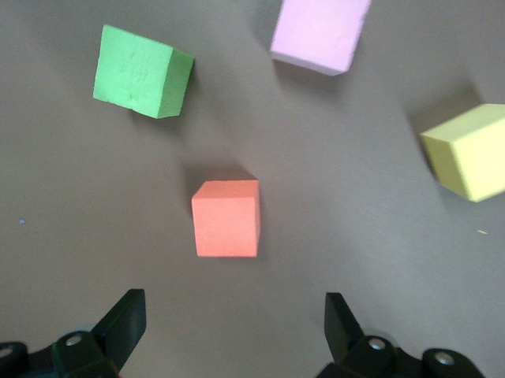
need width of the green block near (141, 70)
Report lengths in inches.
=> around 3.1 in
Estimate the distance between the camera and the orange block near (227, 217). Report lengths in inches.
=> around 11.3 in
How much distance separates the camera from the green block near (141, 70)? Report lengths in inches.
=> around 10.0 in
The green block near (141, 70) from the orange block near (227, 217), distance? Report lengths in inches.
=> around 5.8 in
